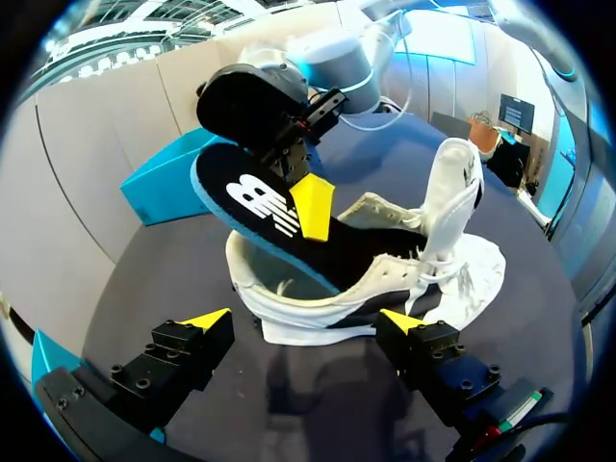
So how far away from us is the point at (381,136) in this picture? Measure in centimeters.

Approx. 55.8 cm.

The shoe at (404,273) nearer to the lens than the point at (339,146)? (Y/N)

Y.

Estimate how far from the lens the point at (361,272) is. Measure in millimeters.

Approx. 140 mm.

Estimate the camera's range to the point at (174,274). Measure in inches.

Approx. 11.4 in.

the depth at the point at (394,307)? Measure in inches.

Approx. 5.3 in.

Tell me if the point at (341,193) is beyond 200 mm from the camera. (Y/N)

Y.

